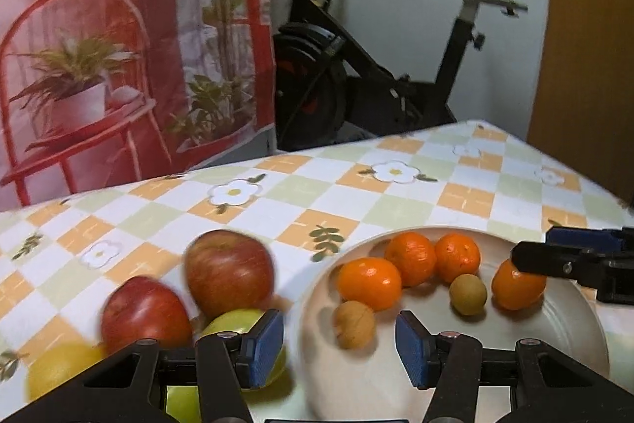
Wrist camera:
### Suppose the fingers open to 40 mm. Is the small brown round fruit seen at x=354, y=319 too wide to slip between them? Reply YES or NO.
NO

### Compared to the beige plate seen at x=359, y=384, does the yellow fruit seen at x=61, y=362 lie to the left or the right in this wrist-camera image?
left

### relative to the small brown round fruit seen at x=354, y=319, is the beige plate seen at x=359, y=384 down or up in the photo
down

